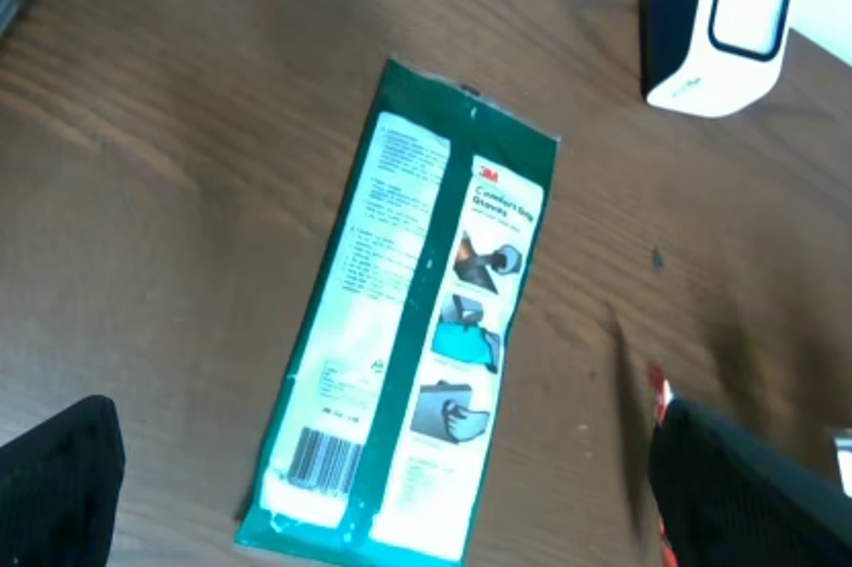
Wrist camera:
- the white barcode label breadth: 36 mm.
